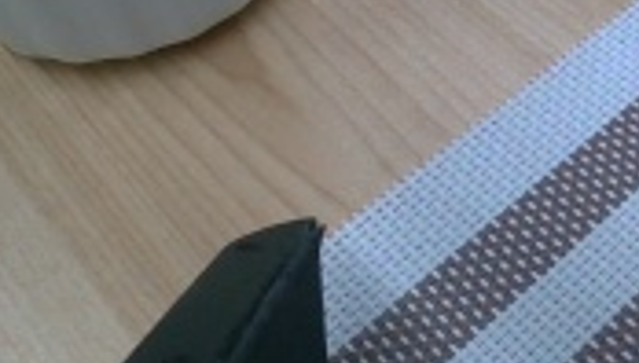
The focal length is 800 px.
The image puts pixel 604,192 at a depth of 4.5 inches.
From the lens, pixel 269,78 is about 5.5 inches away.
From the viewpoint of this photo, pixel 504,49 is 5.3 inches away.
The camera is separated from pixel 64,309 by 4.8 inches.
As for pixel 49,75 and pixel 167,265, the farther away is pixel 49,75.
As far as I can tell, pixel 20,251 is 5.1 inches from the camera.
